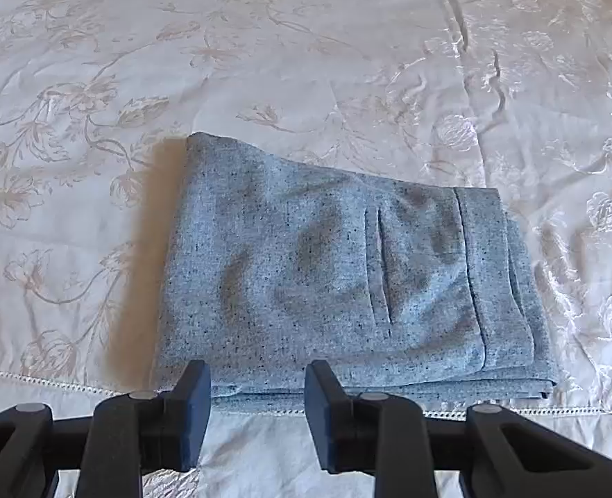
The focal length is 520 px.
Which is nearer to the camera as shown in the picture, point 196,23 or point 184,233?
point 184,233

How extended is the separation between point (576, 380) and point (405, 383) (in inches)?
6.62

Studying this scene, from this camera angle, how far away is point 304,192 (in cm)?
42.4

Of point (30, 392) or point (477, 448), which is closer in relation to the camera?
point (477, 448)

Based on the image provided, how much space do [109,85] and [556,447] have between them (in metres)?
0.594

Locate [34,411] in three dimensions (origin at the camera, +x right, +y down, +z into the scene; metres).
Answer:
(-0.053, 0.032, 0.087)

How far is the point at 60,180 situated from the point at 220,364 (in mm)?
269

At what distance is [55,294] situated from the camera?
0.395 metres

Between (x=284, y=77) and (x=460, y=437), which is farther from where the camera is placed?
(x=284, y=77)

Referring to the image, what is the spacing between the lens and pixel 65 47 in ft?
1.980

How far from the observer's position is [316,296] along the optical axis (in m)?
0.371

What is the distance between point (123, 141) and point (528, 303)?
41.8 cm

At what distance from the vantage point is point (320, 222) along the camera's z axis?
0.408 metres

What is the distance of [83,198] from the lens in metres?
0.455

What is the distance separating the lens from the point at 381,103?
555 millimetres

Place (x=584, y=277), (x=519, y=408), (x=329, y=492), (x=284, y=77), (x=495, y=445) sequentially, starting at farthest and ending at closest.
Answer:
(x=284, y=77) → (x=584, y=277) → (x=519, y=408) → (x=329, y=492) → (x=495, y=445)

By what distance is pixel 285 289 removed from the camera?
0.379 m

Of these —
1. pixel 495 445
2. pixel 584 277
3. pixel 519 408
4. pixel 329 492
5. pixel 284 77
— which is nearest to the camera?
pixel 495 445

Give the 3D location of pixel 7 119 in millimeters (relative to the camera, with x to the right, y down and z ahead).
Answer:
(-347, -154, 519)

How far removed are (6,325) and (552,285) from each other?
48.0 centimetres

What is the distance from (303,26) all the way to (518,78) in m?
0.292

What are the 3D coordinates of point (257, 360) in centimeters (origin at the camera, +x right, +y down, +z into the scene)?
(-3.1, 7.3, 33.6)

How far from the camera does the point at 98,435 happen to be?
0.081m
